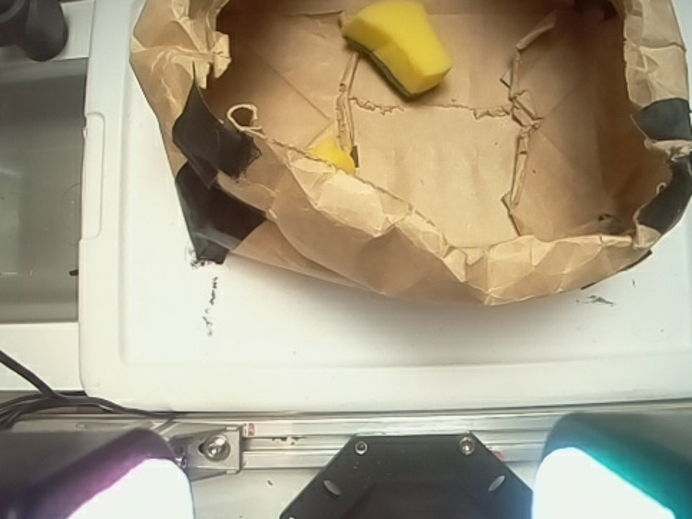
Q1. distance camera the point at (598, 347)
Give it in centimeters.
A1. 30.4 centimeters

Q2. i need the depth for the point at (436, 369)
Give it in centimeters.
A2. 30.3 centimeters

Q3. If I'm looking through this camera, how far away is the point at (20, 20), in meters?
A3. 0.333 meters

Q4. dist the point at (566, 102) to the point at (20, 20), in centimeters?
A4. 39.1 centimeters

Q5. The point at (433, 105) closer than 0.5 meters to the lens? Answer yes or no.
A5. yes

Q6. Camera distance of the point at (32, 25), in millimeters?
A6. 342 millimeters

